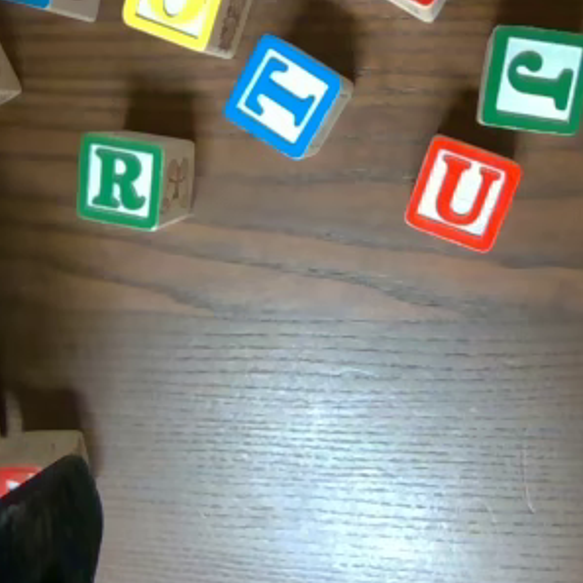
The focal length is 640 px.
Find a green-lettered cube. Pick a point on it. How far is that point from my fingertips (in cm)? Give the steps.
Where the fingertips would meet: pixel (363, 494), depth ≈ 9.5 cm
Green-lettered cube: pixel (538, 59), depth ≈ 19.3 cm
Forward = object depth − fingertip depth = 19.3 − 9.5 = 9.8 cm
Right of the fingertips ≈ 5.3 cm
Down from the fingertips ≈ -9.6 cm
Total distance = √(forward² + right² + down²) = √(9.8² + 5.3² + (-9.6)²) = 14.7 cm
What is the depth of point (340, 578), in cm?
27.7
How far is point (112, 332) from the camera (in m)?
0.26
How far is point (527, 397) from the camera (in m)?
0.25
